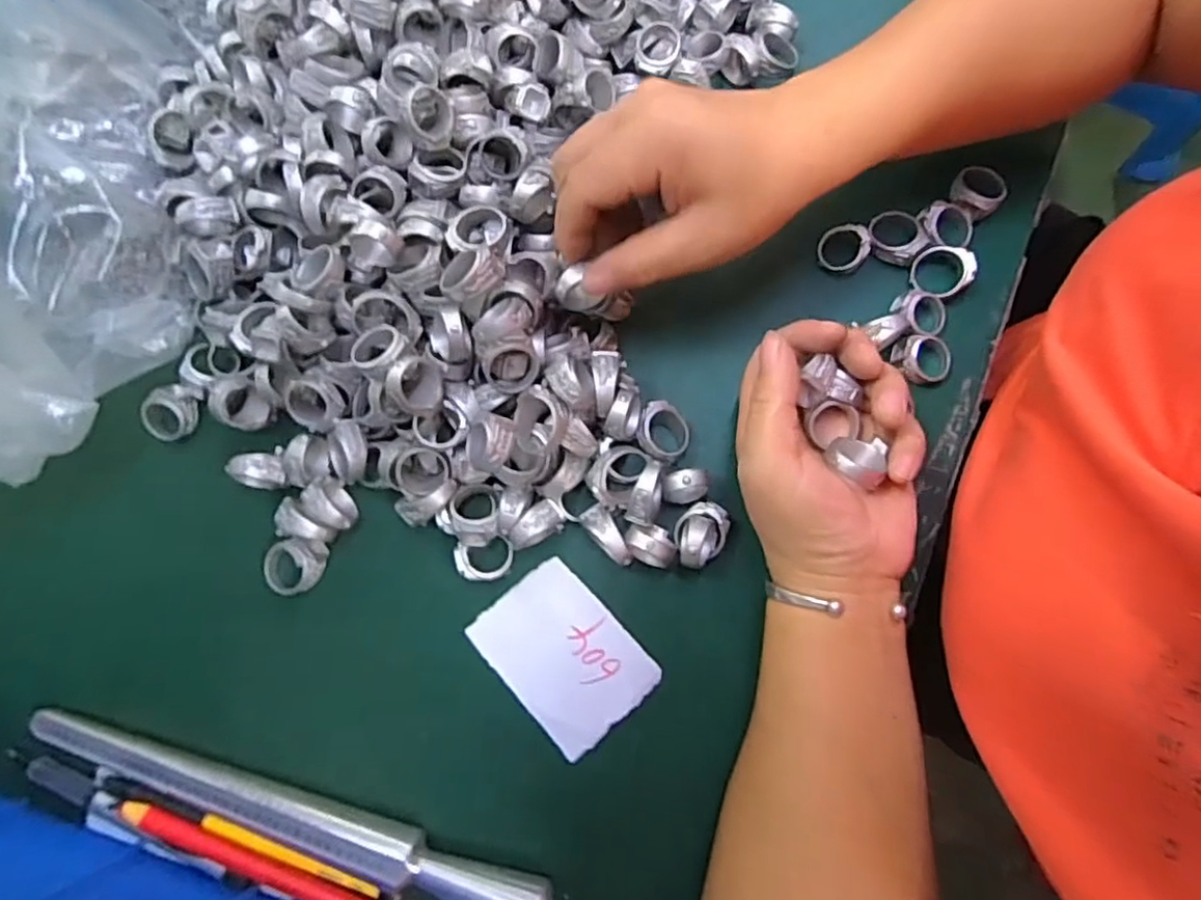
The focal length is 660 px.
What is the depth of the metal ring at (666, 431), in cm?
32.2
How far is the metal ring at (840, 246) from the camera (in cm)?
34.1
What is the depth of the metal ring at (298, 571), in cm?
30.9
